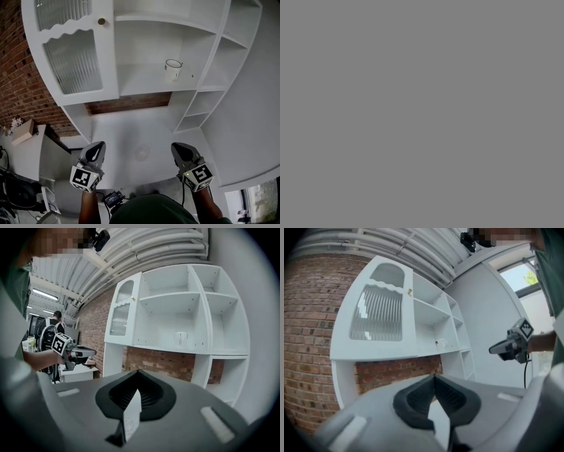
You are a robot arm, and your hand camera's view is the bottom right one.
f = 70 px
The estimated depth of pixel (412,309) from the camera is 13.4 inches.
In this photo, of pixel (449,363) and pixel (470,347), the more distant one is pixel (470,347).
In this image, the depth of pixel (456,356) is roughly 22.7 inches.
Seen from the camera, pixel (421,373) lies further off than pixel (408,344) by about 14.2 inches.
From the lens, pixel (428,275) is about 39.6 inches away.
